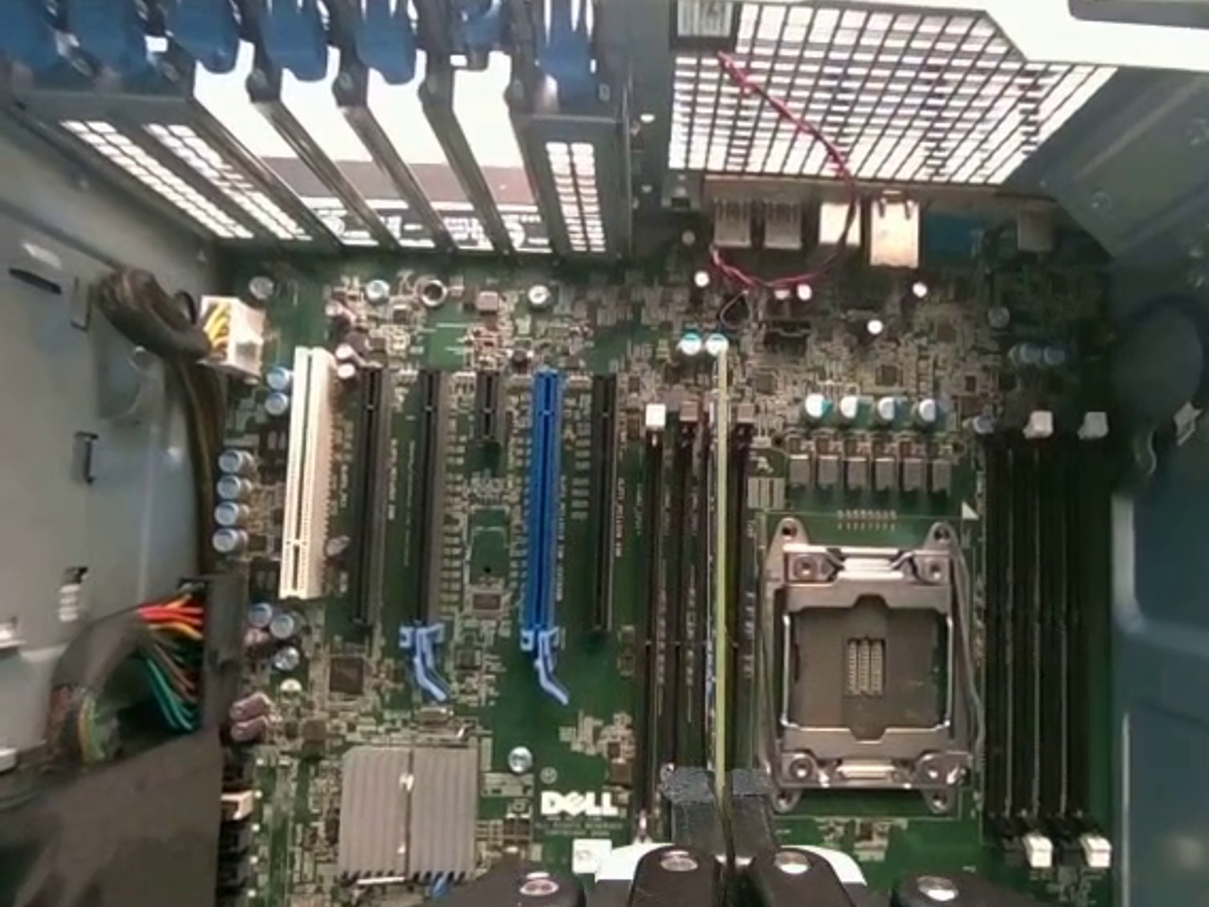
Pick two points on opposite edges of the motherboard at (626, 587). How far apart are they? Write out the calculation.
Actual size ≈ 30.4 cm
Opposite edges: (251, 600), (1096, 571)
Size in pixels = √((1096 - 251)² + (600 - 571)²) = 845 px
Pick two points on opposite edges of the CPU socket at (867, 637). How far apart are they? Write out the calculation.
Actual size ≈ 8.4 cm
Opposite edges: (866, 788), (869, 548)
Size in pixels = √((869 - 866)² + (788 - 548)²) = 240 px
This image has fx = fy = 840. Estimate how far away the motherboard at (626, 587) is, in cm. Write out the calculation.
Distance from the camera = focal length × actual size / size in pixels = 840 × 30.4 / 845 = 30.2 cm
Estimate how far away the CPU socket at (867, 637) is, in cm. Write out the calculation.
Distance from the camera = focal length × actual size / size in pixels = 840 × 8.4 / 240 = 29.4 cm
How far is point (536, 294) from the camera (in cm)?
30.6
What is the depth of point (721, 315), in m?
0.306
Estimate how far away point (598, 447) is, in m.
0.297
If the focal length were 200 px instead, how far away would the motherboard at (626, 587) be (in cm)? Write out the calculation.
Distance from the camera = focal length × actual size / size in pixels = 200 × 30.4 / 845 = 7.2 cm
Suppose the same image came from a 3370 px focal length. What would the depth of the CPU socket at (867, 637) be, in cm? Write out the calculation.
Distance from the camera = focal length × actual size / size in pixels = 3370 × 8.4 / 240 = 118.0 cm
